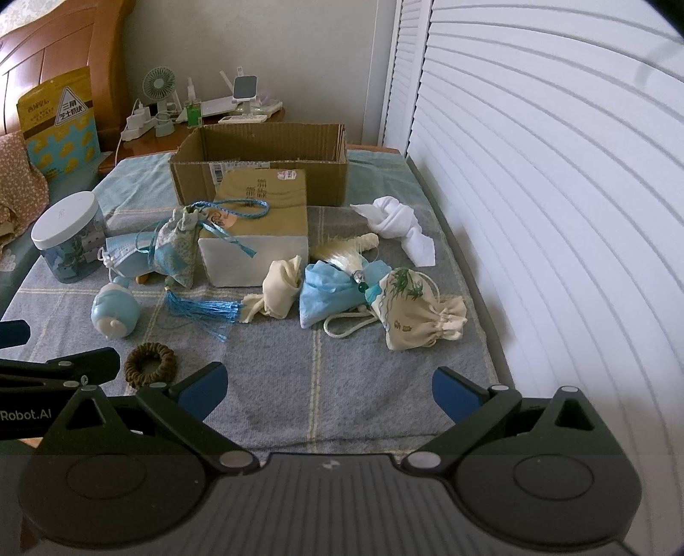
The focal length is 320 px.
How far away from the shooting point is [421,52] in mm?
435

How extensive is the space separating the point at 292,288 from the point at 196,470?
0.672 ft

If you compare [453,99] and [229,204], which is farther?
[453,99]

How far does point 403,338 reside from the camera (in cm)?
24.1

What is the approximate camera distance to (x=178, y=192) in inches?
14.41

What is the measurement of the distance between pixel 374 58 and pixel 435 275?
34.38 inches

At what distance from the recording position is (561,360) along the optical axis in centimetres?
19.0

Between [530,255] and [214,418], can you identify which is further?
[530,255]

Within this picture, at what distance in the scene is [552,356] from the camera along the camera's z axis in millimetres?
202

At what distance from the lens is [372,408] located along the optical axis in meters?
0.220

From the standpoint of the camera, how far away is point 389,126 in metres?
0.877

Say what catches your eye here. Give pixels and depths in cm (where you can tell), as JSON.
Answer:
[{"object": "cream cloth", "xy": [279, 288], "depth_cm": 25.0}, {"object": "white cloth", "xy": [397, 224], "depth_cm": 31.6}, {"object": "open cardboard box", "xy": [261, 160]}, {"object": "cream drawstring pouch", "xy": [417, 314], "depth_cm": 24.8}, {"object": "closed tan box", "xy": [261, 226], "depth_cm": 26.3}]

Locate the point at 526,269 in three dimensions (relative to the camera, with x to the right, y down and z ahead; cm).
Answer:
(16.7, -2.3, 24.2)

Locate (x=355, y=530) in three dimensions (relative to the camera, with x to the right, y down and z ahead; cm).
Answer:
(0.3, 3.6, 3.9)

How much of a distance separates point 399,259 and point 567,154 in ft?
0.657

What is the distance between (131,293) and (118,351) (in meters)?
0.054

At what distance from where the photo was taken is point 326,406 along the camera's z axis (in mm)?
221

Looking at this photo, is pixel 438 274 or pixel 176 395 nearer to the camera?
pixel 176 395
